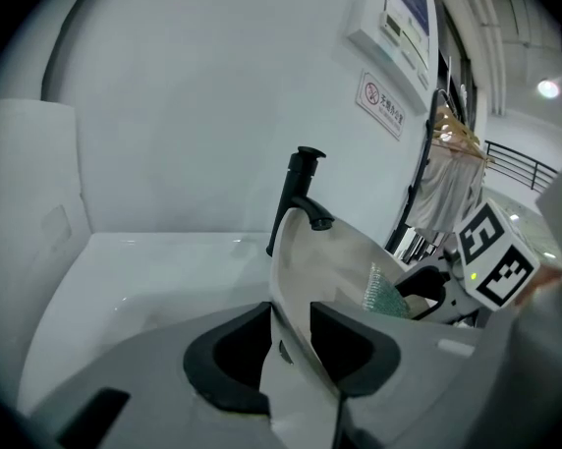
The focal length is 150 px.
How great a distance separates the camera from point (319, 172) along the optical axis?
13.18 inches

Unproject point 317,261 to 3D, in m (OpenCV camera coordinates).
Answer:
(0.064, 0.065, 0.249)

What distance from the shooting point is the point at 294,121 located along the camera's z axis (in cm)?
27.0

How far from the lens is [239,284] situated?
0.214 meters

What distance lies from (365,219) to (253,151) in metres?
0.411

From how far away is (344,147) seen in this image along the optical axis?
0.332 metres

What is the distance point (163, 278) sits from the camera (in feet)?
0.577

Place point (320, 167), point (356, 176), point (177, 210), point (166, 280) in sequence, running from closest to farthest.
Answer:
point (166, 280), point (177, 210), point (320, 167), point (356, 176)

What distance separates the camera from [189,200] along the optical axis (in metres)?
0.257

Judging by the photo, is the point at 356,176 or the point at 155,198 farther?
the point at 356,176

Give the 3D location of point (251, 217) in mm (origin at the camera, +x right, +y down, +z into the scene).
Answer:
(-64, -15, 317)

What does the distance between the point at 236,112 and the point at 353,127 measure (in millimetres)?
282

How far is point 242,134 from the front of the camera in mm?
247

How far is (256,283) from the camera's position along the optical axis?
0.225 meters

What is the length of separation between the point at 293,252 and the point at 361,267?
158mm

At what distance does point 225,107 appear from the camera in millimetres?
217

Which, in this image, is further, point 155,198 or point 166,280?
point 155,198

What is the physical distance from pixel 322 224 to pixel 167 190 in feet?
0.887

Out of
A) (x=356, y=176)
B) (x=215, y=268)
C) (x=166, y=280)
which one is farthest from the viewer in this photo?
(x=356, y=176)

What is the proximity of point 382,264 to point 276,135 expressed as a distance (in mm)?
335

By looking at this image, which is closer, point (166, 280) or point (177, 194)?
point (166, 280)

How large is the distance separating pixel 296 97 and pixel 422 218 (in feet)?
3.373

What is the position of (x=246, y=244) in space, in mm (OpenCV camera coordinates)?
(-70, 39, 291)
